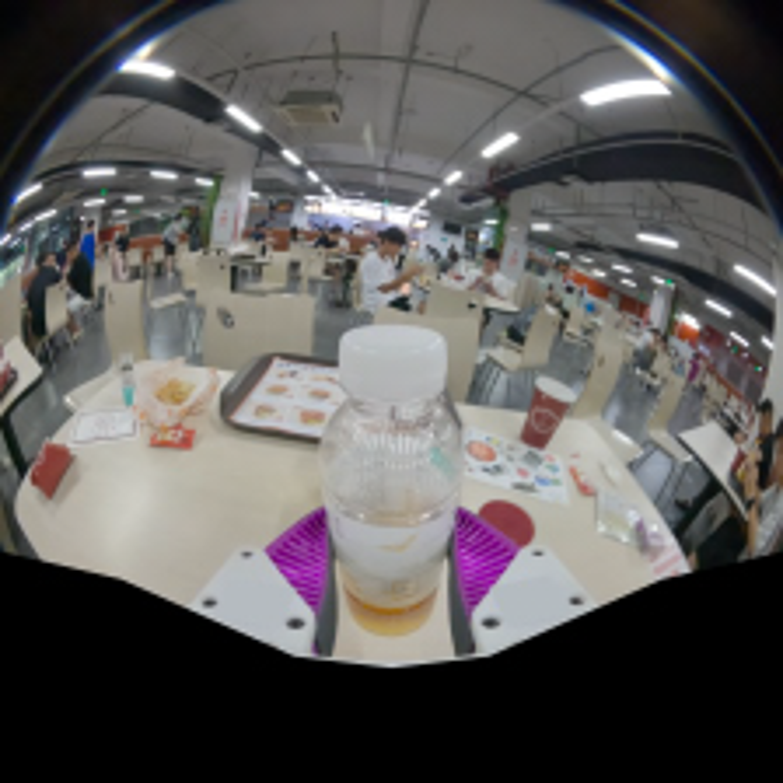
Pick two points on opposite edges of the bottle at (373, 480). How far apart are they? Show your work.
True size ≈ 4.7 cm
Edge pixels: (323, 480), (459, 480)
Size in the image = 459 - 323 = 136 px
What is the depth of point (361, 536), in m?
0.099
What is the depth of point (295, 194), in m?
6.481
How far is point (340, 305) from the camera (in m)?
4.566
